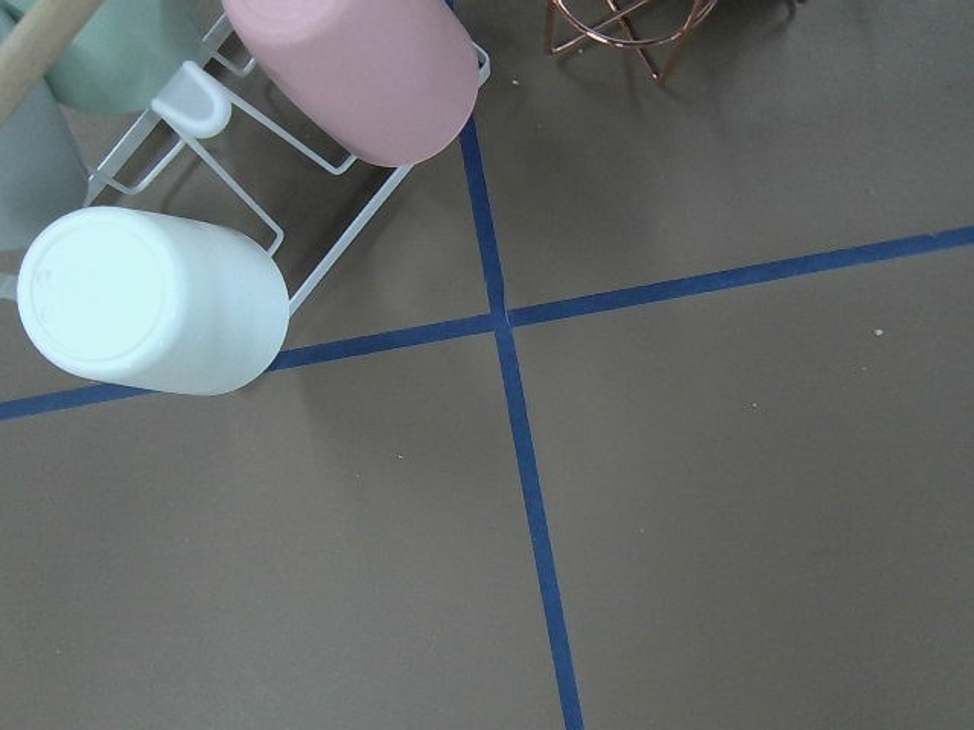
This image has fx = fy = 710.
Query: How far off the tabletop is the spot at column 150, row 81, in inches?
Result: Its height is 3.5in.
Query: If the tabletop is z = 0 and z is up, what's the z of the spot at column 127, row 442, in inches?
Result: It's 0.0in up.
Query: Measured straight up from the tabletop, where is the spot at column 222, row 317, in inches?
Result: It's 5.1in up.
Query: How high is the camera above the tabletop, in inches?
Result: It's 15.1in up.
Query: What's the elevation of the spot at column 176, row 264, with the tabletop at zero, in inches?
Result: It's 6.0in up.
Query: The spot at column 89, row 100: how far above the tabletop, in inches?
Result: Its height is 3.6in.
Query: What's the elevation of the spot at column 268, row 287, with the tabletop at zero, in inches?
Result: It's 3.9in up.
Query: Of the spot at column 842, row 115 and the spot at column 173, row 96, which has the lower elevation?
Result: It's the spot at column 842, row 115.
